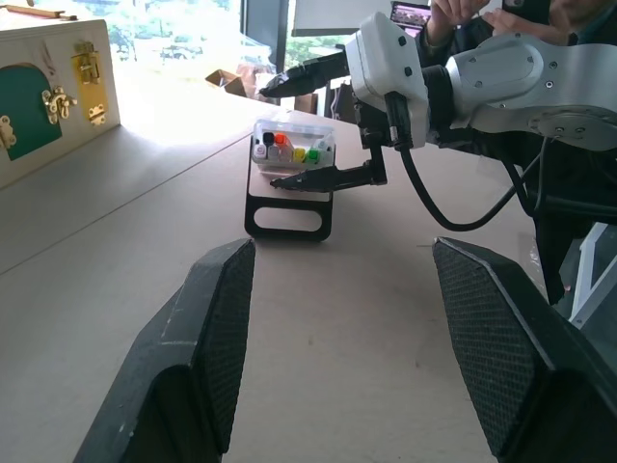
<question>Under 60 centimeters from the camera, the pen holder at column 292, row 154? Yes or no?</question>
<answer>yes</answer>
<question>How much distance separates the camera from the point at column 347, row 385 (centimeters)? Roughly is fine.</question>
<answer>22 centimeters</answer>
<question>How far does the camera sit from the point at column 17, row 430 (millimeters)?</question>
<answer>173 millimeters</answer>
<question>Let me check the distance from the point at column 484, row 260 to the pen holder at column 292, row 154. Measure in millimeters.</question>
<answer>253 millimeters</answer>
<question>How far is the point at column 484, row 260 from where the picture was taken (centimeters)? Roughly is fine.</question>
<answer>8 centimeters</answer>
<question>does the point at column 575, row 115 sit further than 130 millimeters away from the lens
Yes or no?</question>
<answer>yes</answer>
